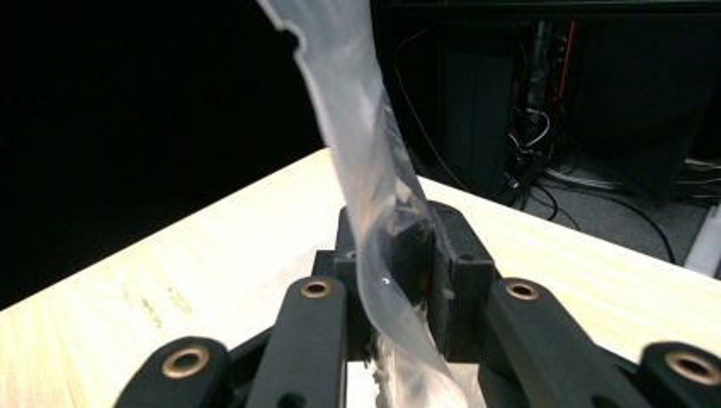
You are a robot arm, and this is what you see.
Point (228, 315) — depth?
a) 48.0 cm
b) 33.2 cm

b) 33.2 cm

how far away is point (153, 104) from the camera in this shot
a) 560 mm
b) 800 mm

b) 800 mm

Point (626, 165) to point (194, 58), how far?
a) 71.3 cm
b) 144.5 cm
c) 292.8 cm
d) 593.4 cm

b) 144.5 cm

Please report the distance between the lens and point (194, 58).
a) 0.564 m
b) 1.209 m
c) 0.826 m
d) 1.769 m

c) 0.826 m

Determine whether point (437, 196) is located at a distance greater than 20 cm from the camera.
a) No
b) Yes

b) Yes

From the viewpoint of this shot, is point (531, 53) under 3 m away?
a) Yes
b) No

a) Yes

